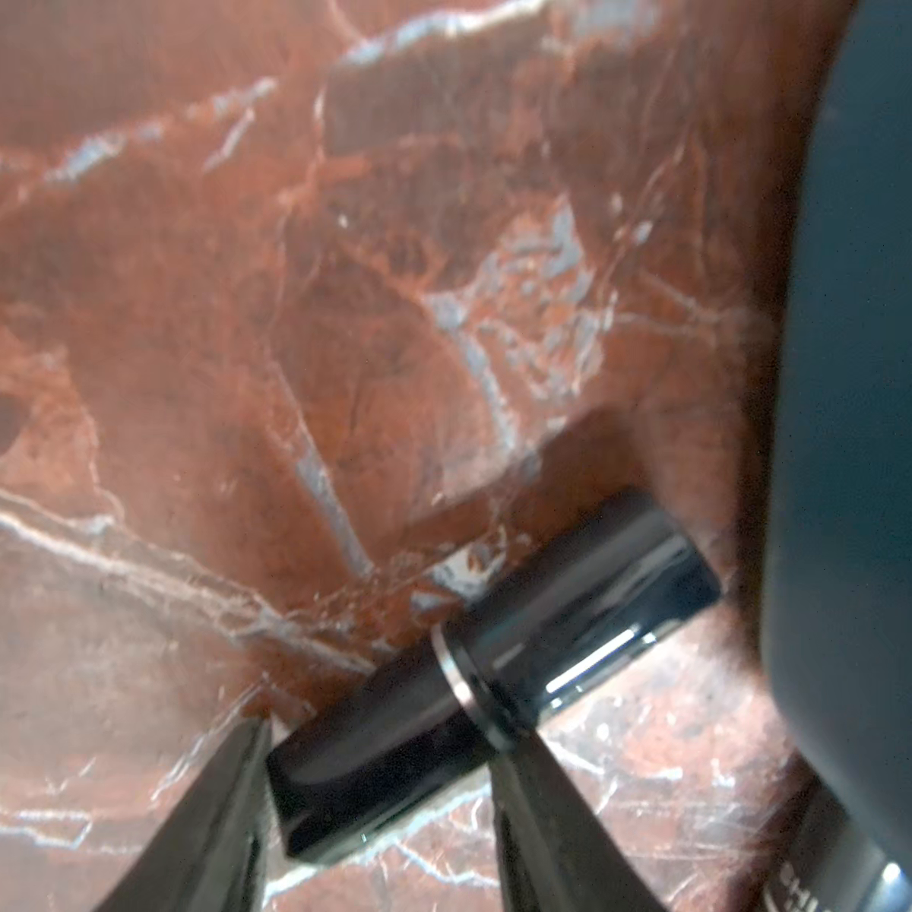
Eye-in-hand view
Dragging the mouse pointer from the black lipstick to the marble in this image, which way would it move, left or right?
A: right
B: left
B
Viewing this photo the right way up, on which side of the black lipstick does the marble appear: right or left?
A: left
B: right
A
